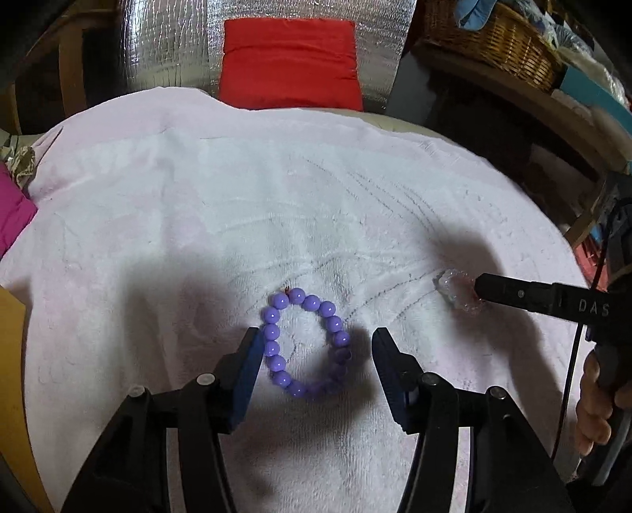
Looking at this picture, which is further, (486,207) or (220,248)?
(486,207)

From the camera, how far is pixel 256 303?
139mm

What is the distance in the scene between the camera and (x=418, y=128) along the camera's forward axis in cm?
50.6

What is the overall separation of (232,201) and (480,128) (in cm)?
96.3

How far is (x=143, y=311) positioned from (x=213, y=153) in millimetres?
212

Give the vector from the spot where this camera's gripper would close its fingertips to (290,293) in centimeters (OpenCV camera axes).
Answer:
(-1.5, -2.1, 1.2)

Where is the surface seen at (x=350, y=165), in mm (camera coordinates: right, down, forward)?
(39, -120, 257)

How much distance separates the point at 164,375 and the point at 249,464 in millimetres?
67

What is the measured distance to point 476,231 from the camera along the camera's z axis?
22.2 centimetres

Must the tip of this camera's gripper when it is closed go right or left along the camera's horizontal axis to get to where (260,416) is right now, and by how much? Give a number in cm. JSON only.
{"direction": "left", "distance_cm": 2.8}

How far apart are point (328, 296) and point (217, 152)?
235 mm

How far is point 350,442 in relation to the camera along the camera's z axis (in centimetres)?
10.1

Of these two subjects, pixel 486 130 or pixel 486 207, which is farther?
pixel 486 130

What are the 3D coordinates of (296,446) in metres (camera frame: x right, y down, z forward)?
(-0.010, 0.088, 0.098)

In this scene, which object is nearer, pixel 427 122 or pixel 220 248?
pixel 220 248

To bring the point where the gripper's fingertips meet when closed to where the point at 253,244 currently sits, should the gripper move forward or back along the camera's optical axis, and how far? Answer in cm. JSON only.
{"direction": "forward", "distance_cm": 3.8}

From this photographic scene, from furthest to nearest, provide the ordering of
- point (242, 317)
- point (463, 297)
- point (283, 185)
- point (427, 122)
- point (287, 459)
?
point (427, 122)
point (283, 185)
point (463, 297)
point (242, 317)
point (287, 459)

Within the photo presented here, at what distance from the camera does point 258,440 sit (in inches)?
3.84

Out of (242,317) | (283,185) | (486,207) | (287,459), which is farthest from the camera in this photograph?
(486,207)

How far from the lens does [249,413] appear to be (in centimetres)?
10.5

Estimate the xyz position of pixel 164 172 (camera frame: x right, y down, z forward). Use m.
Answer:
(-0.176, -0.115, 0.226)

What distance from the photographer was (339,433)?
104mm

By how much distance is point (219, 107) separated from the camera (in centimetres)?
35.2

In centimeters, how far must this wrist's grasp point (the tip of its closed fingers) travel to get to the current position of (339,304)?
2.5

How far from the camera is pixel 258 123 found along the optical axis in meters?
0.326

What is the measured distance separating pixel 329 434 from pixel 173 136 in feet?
1.275

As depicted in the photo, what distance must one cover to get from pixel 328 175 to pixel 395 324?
0.168 meters
